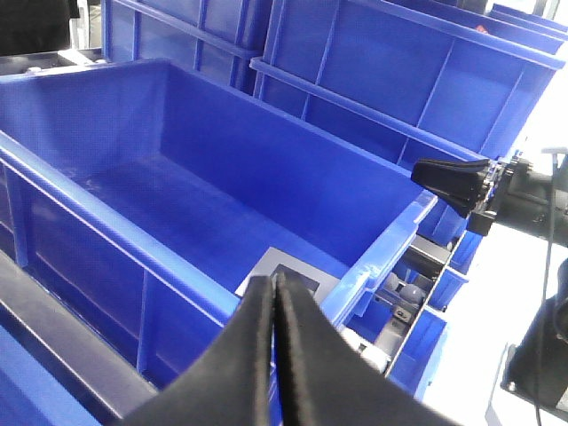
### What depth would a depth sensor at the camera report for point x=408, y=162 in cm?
71.2 centimeters

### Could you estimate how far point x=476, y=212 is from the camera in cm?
40.1 centimeters

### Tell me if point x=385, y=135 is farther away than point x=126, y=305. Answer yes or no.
yes

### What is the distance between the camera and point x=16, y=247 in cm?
46.0 centimeters

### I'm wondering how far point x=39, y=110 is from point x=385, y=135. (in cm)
50.7 centimeters

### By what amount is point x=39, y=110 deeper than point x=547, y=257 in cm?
17.3 centimeters

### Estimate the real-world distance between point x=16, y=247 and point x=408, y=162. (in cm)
55.8 centimeters

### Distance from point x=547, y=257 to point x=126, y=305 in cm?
36.9 centimeters

